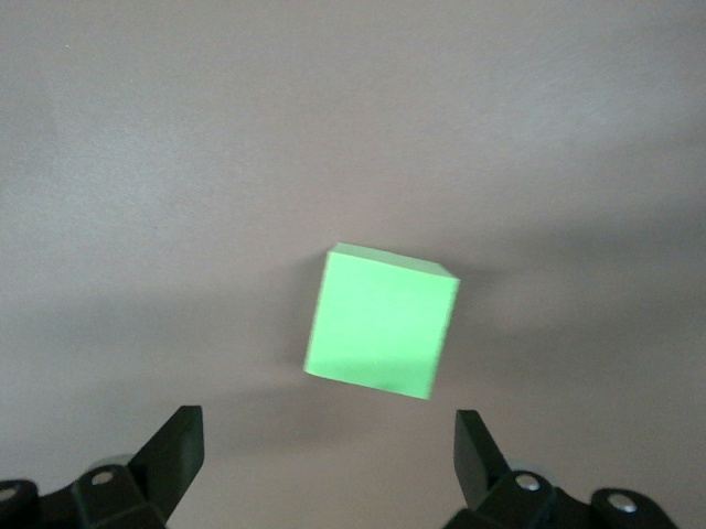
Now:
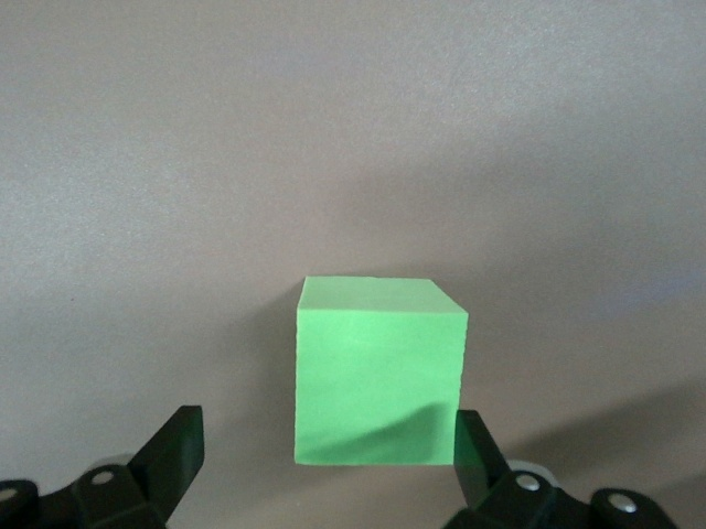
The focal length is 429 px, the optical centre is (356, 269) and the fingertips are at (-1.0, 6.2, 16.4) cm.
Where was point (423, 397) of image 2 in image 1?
[413, 338]
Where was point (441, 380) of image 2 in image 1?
[429, 327]
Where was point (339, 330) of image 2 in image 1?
[359, 273]
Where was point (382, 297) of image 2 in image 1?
[395, 260]
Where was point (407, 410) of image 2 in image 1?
[400, 347]
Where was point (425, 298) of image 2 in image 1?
[428, 267]
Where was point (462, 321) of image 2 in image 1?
[454, 284]
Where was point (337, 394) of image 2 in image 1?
[349, 323]
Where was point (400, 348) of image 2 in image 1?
[403, 297]
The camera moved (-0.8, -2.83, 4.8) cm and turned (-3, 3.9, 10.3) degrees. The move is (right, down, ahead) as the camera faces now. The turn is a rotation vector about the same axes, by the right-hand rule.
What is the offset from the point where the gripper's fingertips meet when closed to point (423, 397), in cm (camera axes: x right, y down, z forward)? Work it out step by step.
Same point in image 1: (413, 338)
Lens distortion: small
Corrected for the turn = (413, 338) rotated by (3, -3.9, -10.3) degrees = (393, 306)
Shift in y = 306 - 397 = -91 px
Pixels from centre = 306 - 269 = 37 px
Depth = (focal length * move down - pixels from centre * move ahead) / shift = (429 * (-2.83) - 37 * 4.8) / (-91) = (-1214.07 - 177.6) / (-91) = -1391.67 / (-91) = 15.3 cm
Right of the camera = (x - centre x) * depth / focal length = (423 - 356) * 15.3 / 429 = 2.4 cm
Down from the camera = (y - centre y) * depth / focal length = (397 - 269) * 15.3 / 429 = 4.6 cm
Offset = (right, down, depth) - fingertips = (2.4, 4.6, 15.3) - (-1.0, 6.2, 16.4) = (3.4, -1.6, -1.1) cm
Between the fingers? maybe
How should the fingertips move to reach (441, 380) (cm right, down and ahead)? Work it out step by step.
Same point in image 1: (429, 327)
Lens distortion: small
Corrected for the turn = (429, 327) rotated by (3, -3.9, -10.3) degrees = (406, 293)
Shift in y = 293 - 380 = -87 px
Pixels from centre = 293 - 269 = 24 px
Depth = (focal length * move down - pixels from centre * move ahead) / shift = (429 * (-2.83) - 24 * 4.8) / (-87) = (-1214.07 - 115.2) / (-87) = -1329.27 / (-87) = 15.3 cm
Right of the camera = (x - centre x) * depth / focal length = (441 - 356) * 15.3 / 429 = 3.0 cm
Down from the camera = (y - centre y) * depth / focal length = (380 - 269) * 15.3 / 429 = 4.0 cm
Offset = (right, down, depth) - fingertips = (3.0, 4.0, 15.3) - (-1.0, 6.2, 16.4) = (4.0, -2.2, -1.1) cm
Between the fingers? no
